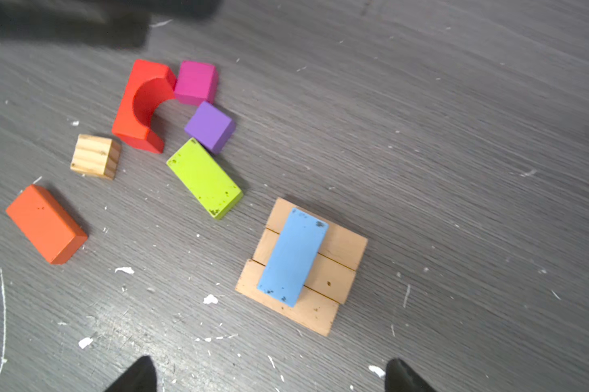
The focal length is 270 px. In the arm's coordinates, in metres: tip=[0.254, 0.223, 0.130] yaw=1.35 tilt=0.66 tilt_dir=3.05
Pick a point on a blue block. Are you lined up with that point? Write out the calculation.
Blue block: pixel (292, 257)
Spot straight below the gripper: (284, 317)
Error right in the picture ≈ 0.006 m
Error up in the picture ≈ 0.040 m
Picture right, in the arm's axes = (cos(yaw), sin(yaw)) = (cos(1.35), sin(1.35)) = (0.219, 0.976)
Picture up, in the arm's axes = (-sin(yaw), cos(yaw)) = (-0.976, 0.219)
Move = error right · picture right + error up · picture up = 0.006 · (0.219, 0.976) + 0.040 · (-0.976, 0.219) = (-0.038, 0.015) m
Goal = tip + move = (0.254, 0.223) + (-0.038, 0.015) = (0.216, 0.238) m
Length of the move = √((-0.038)² + 0.015²) = 0.041 m
Lined up (within 0.02 m)? 0.041 ≥ 0.02, so no
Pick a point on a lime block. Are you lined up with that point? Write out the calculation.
Lime block: pixel (205, 177)
Spot straight below the gripper: (284, 317)
Error right in the picture ≈ -0.060 m
Error up in the picture ≈ 0.100 m
Picture right, in the arm's axes = (cos(yaw), sin(yaw)) = (cos(1.35), sin(1.35)) = (0.219, 0.976)
Picture up, in the arm's axes = (-sin(yaw), cos(yaw)) = (-0.976, 0.219)
Move = error right · picture right + error up · picture up = -0.060 · (0.219, 0.976) + 0.100 · (-0.976, 0.219) = (-0.111, -0.037) m
Goal = tip + move = (0.254, 0.223) + (-0.111, -0.037) = (0.143, 0.186) m
Length of the move = √((-0.111)² + (-0.037)²) = 0.117 m
Lined up (within 0.02 m)? 0.117 ≥ 0.02, so no
